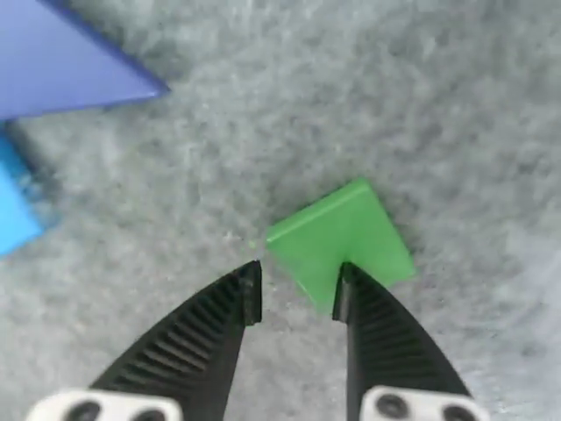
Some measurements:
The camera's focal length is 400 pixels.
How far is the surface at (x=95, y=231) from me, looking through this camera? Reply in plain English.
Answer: About 12.5 cm from the camera.
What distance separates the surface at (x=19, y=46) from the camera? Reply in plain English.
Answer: 9.5 cm, roughly.
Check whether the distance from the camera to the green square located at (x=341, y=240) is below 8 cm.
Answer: No
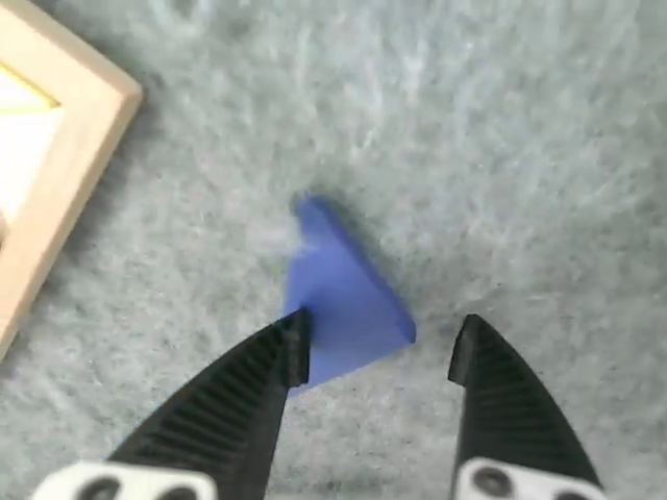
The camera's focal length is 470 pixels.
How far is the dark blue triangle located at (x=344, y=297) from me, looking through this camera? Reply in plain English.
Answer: About 11.3 cm from the camera.
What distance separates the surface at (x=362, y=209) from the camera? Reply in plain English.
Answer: 10.8 cm, roughly.
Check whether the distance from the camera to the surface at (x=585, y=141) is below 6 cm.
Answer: No
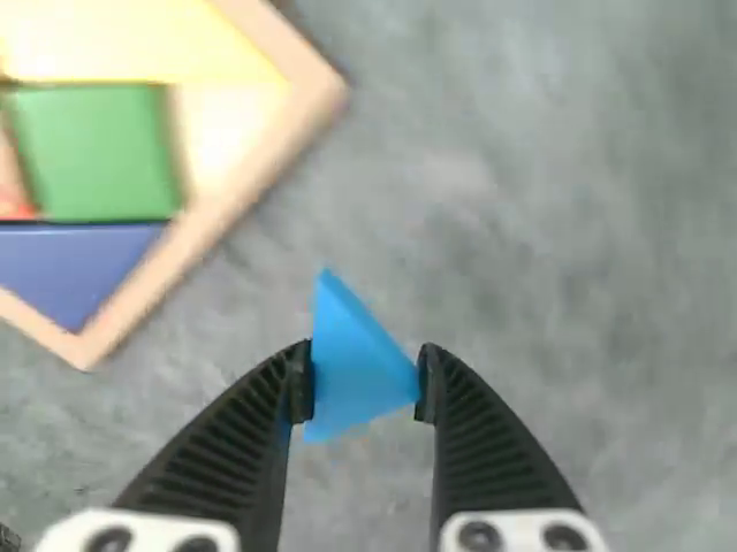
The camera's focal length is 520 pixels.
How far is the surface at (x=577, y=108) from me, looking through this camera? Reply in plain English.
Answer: About 15.9 cm from the camera.
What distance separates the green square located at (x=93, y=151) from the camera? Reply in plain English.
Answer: 14.4 cm, roughly.
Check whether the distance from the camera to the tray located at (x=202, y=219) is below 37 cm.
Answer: Yes
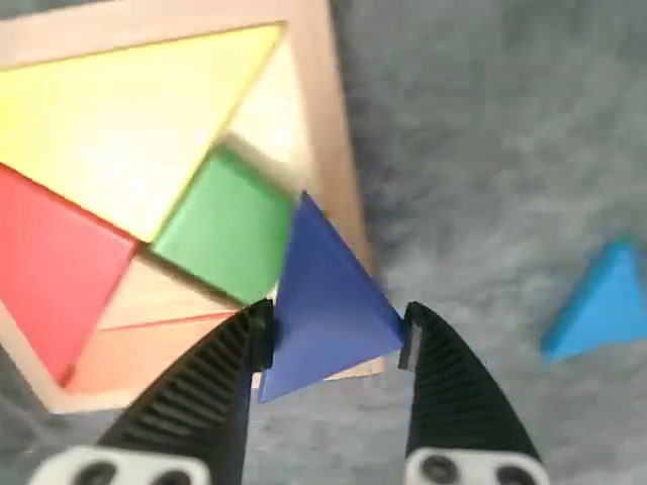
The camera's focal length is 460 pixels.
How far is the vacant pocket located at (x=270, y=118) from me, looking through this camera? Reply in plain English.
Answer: About 12.1 cm from the camera.
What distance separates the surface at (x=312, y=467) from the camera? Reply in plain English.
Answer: 20.2 cm, roughly.
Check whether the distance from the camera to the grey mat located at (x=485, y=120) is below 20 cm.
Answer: Yes
